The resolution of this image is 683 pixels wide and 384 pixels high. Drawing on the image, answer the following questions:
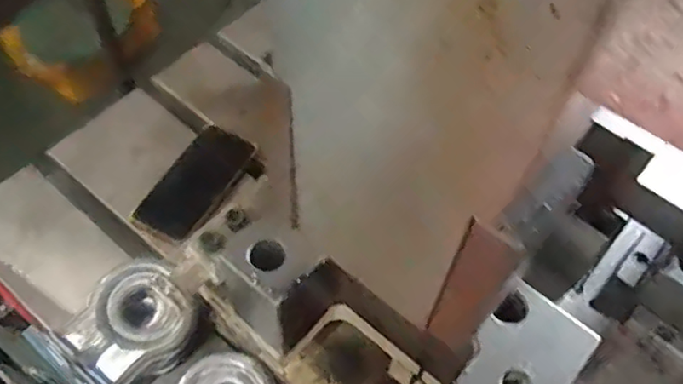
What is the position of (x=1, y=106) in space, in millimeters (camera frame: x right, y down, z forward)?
(-1224, -307, 2228)

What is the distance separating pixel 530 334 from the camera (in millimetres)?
408

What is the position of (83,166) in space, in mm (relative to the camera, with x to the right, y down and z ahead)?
(-310, -30, 741)

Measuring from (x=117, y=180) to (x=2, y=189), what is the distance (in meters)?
0.12

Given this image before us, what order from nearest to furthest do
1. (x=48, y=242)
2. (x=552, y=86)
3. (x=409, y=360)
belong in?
(x=552, y=86) → (x=409, y=360) → (x=48, y=242)

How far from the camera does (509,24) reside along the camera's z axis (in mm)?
140

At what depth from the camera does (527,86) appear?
146mm

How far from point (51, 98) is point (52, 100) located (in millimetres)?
15

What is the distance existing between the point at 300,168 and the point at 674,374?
0.40m

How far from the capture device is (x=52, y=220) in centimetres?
66.7

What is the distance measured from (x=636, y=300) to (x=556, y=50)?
1.513ft

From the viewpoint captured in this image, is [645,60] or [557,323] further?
[557,323]

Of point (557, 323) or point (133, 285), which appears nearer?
point (557, 323)

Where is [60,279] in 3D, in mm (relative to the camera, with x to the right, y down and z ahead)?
(-318, 100, 688)

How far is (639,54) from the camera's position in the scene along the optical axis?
122mm

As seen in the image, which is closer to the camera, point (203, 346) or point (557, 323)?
point (557, 323)

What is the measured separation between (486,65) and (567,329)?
0.31m

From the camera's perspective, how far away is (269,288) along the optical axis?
41.6cm

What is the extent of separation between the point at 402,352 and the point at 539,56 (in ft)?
1.40

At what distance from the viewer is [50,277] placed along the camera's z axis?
2.249 feet

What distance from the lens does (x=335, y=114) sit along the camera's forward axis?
0.23 meters

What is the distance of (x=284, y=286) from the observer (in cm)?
42.1

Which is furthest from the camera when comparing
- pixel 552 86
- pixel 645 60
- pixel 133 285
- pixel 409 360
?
pixel 133 285
